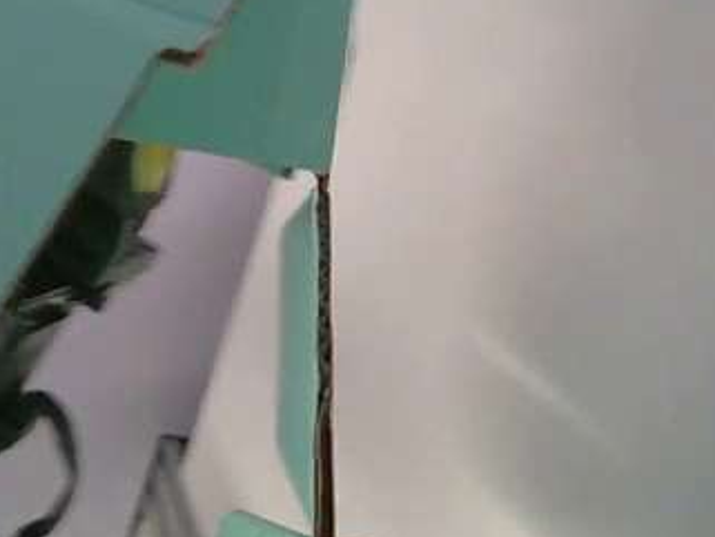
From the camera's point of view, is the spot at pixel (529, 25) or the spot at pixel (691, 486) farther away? The spot at pixel (529, 25)
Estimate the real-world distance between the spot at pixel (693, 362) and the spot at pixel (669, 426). ~0.8 inches
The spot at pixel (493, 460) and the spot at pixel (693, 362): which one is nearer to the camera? The spot at pixel (693, 362)
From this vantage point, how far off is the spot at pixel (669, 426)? ~9.9 inches
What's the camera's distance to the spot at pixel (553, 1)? ~14.3 inches
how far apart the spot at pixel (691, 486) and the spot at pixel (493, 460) ~3.6 inches
